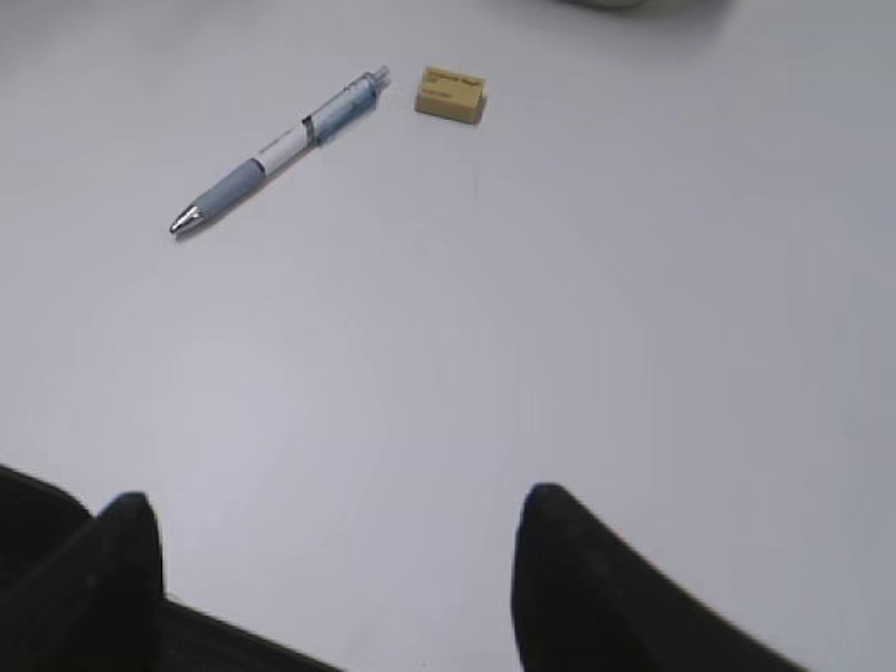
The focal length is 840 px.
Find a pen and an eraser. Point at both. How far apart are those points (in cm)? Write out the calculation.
Pen: at (358, 98), depth ≈ 42.6 cm
Eraser: at (448, 94), depth ≈ 42.5 cm
Gap across the image ≈ 4.6 cm
Depth gap = 42.6 - 42.5 = 0.1 cm
Distance = sqrt(gap across the image^2 + depth gap^2) = sqrt(4.6^2 + 0.1^2) = 4.6 cm
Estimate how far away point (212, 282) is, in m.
0.382
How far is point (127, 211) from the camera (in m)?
0.398
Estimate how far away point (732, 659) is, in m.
0.077
